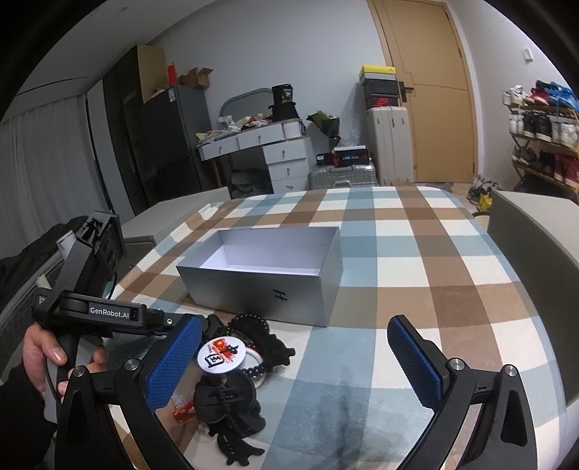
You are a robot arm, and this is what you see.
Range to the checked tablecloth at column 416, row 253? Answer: Roughly 11.2 inches.
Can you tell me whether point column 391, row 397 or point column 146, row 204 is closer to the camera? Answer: Point column 391, row 397.
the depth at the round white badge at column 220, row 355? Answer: Roughly 6.2 inches.
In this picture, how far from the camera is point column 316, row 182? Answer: Roughly 59.3 inches.
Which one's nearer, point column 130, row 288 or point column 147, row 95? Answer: Point column 130, row 288.
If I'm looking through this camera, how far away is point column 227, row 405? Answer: Roughly 4.5 inches.
